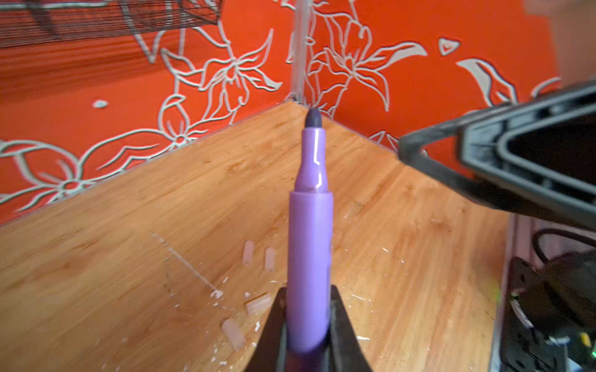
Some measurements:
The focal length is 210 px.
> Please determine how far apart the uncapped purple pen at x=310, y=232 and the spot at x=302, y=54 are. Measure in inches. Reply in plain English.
The vector from the uncapped purple pen at x=310, y=232 to the spot at x=302, y=54 has a length of 31.8 inches.
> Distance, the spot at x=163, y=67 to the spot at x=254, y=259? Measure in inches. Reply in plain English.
A string stretched from the spot at x=163, y=67 to the spot at x=254, y=259 would measure 17.5 inches.
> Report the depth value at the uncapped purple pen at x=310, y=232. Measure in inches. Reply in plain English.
The scene depth at the uncapped purple pen at x=310, y=232 is 2.5 inches.
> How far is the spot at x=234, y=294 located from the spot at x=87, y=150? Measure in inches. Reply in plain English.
The vector from the spot at x=234, y=294 to the spot at x=87, y=150 has a length of 16.8 inches.
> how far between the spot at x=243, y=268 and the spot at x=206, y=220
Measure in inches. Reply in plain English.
The actual distance between the spot at x=243, y=268 and the spot at x=206, y=220 is close to 4.9 inches.
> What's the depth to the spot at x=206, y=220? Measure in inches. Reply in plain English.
The image puts the spot at x=206, y=220 at a depth of 16.1 inches.
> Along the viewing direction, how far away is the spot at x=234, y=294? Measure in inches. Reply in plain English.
In camera coordinates, the spot at x=234, y=294 has a depth of 12.7 inches.
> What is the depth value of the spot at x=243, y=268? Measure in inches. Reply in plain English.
The image puts the spot at x=243, y=268 at a depth of 13.9 inches.
